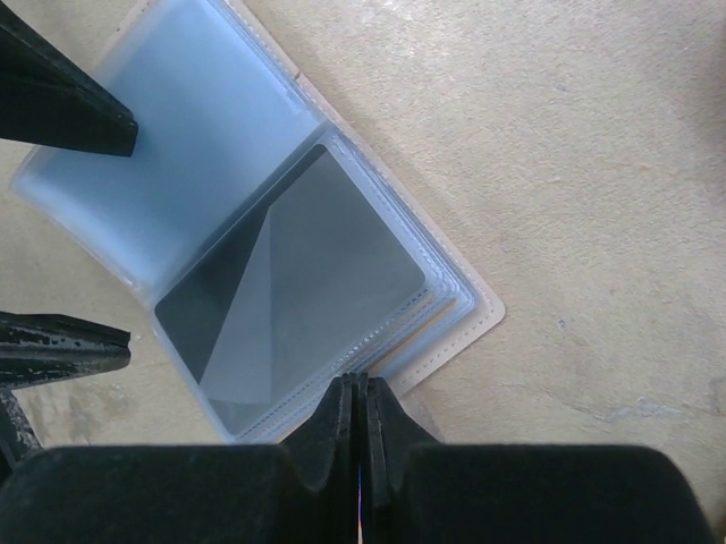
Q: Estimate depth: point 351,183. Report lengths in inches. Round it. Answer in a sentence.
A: Seen from the camera, point 351,183 lies at a depth of 6 inches.
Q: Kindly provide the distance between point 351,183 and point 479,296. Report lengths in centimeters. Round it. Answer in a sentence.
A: The 3D distance between point 351,183 and point 479,296 comes to 6 centimeters.
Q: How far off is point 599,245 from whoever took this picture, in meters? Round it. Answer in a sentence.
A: The estimated depth of point 599,245 from the camera is 0.15 meters.
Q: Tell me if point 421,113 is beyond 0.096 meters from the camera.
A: Yes
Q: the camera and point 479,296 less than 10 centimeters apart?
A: No
